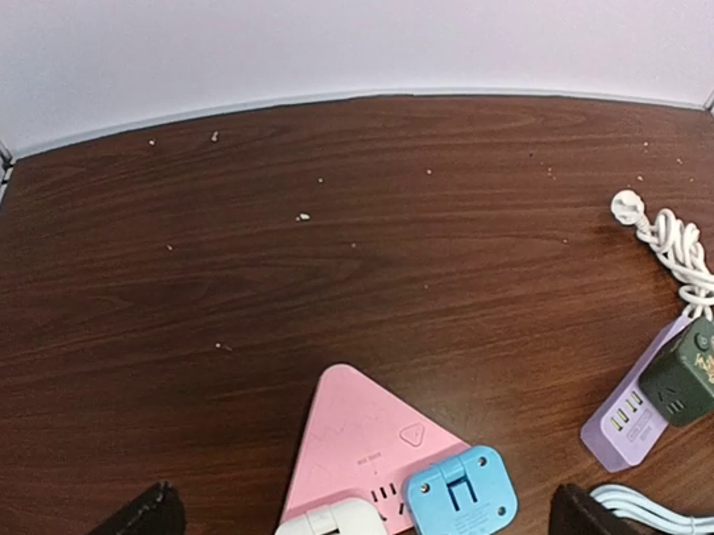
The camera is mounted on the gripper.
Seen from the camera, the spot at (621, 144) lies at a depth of 50.5 centimetres.
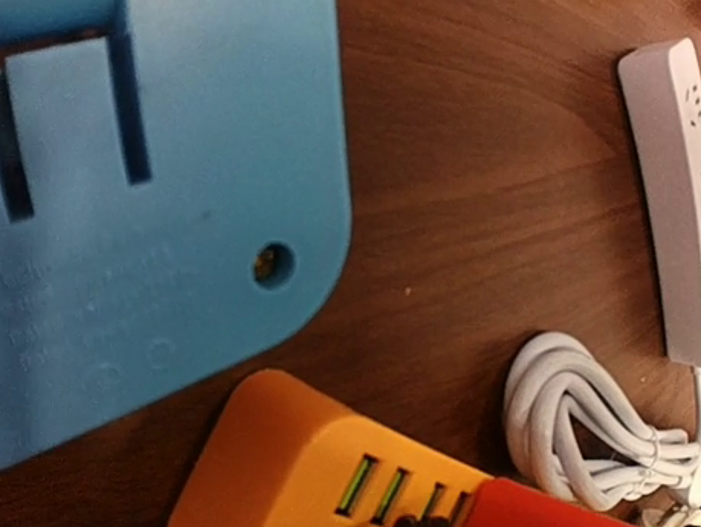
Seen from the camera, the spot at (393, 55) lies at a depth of 12.3 centimetres.
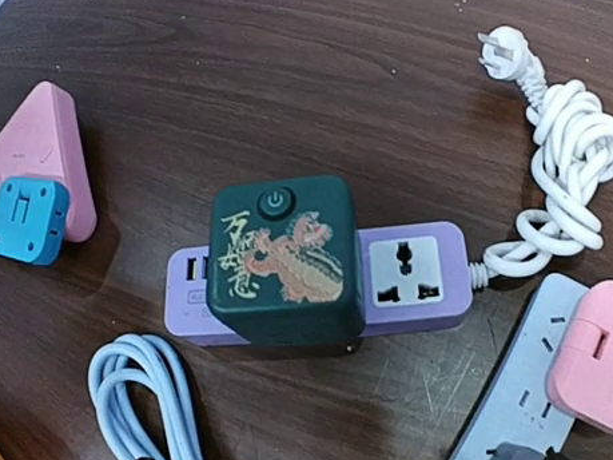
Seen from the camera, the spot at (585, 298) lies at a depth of 18.3 centimetres.
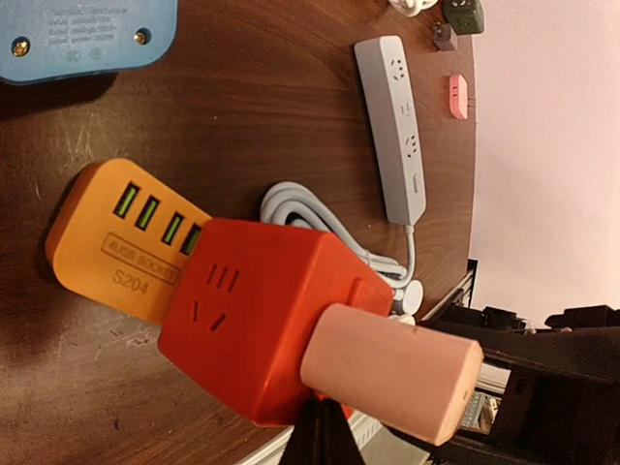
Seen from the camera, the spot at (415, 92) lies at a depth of 33.8 centimetres.
